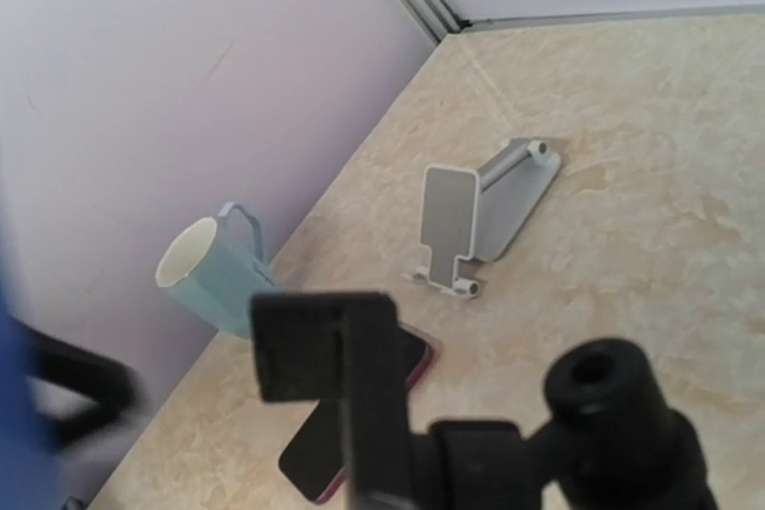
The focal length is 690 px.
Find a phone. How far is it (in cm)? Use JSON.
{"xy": [310, 460], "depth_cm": 51.9}
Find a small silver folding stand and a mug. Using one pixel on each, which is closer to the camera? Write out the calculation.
Small silver folding stand: at (473, 212), depth: about 50.5 cm
Mug: at (208, 272), depth: about 61.3 cm
Depths: 50.5 < 61.3
Closer: small silver folding stand
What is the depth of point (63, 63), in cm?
64.9
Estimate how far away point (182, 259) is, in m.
0.67
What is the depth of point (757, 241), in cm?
38.1
